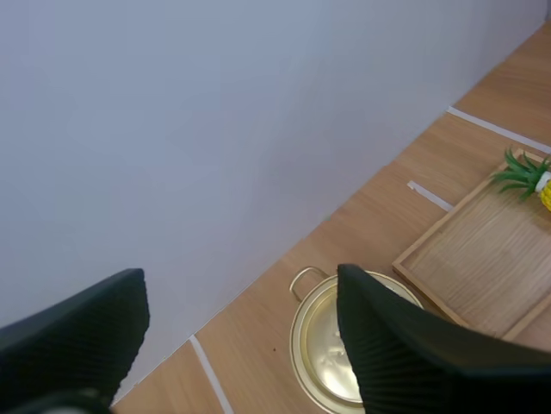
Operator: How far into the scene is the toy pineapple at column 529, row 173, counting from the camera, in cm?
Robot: roughly 43.0 centimeters
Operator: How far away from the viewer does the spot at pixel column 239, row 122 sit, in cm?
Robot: roughly 38.6 centimeters
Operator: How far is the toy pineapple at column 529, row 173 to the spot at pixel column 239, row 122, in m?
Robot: roughly 0.376 meters
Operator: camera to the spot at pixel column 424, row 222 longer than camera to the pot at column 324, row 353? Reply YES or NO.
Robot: YES
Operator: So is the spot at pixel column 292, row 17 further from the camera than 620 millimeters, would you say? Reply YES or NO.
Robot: NO
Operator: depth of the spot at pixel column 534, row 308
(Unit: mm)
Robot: roughly 395 millimeters
